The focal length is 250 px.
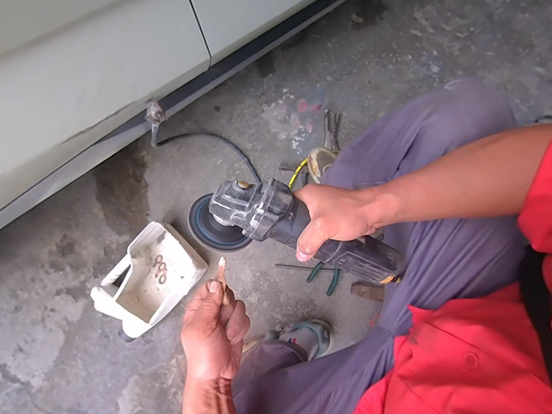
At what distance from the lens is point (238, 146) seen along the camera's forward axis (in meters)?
0.83

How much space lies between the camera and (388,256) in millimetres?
323

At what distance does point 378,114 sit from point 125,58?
89.5 centimetres

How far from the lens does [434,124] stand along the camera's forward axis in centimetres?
31.6

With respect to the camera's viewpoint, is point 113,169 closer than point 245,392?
No

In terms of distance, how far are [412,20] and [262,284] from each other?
1044 millimetres

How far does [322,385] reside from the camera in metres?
0.36

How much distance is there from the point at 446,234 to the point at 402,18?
0.93 metres

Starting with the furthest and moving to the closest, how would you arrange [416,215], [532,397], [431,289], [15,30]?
[15,30], [431,289], [416,215], [532,397]

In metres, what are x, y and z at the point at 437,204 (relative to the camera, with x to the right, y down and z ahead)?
(0.176, -0.003, 0.274)

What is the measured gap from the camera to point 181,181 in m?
0.81

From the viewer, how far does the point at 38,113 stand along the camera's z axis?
2.528 feet

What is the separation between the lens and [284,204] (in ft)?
0.96

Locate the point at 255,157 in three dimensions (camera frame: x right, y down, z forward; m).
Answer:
(-0.067, -0.163, 0.827)

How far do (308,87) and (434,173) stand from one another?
2.311ft

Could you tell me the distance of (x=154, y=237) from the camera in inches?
30.54

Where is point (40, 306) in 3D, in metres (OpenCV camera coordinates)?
(-0.691, 0.292, 0.736)

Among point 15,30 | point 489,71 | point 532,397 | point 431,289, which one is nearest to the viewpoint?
point 532,397

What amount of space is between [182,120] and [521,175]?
856mm

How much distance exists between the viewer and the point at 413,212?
28.3 centimetres

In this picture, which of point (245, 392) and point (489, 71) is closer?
point (245, 392)

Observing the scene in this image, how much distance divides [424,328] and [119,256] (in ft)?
2.72

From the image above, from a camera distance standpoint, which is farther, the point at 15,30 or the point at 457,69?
the point at 457,69
